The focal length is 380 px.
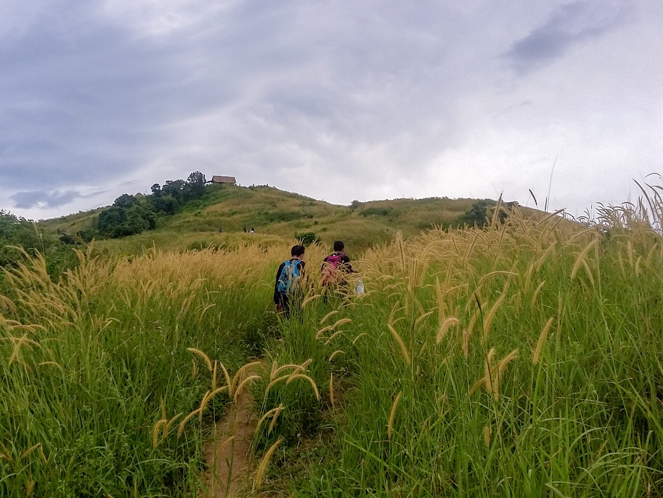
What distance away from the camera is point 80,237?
248 inches

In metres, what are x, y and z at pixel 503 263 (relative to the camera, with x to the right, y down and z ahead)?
(1.54, 0.13, 3.41)

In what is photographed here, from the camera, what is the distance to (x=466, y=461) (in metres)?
1.44

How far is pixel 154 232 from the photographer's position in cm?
5253

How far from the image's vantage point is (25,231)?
33.8ft

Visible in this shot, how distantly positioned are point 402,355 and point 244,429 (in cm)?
186

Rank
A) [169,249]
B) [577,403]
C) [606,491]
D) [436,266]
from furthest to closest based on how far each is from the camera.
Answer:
[169,249]
[436,266]
[577,403]
[606,491]

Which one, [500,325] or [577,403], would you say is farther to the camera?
[500,325]

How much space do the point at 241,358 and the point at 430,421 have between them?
3389mm

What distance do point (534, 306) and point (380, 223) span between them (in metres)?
41.2

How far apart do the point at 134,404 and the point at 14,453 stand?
68cm

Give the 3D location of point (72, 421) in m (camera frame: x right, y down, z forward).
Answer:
(-1.66, 1.11, 2.44)

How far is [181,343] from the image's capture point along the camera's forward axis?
3957mm

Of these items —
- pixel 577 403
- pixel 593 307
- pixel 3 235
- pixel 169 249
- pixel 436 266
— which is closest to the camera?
pixel 577 403

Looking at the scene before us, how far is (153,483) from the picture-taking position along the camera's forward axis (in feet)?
7.54

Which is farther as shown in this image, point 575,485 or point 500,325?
point 500,325

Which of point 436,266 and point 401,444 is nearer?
point 401,444

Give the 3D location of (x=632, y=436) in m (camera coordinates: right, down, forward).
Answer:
(1.32, 0.82, 1.67)

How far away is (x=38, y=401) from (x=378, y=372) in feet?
7.46

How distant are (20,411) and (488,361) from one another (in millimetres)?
2756

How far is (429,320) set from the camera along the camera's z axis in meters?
2.90

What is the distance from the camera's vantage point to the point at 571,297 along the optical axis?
2553 millimetres

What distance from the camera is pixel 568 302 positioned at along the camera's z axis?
2.20 metres
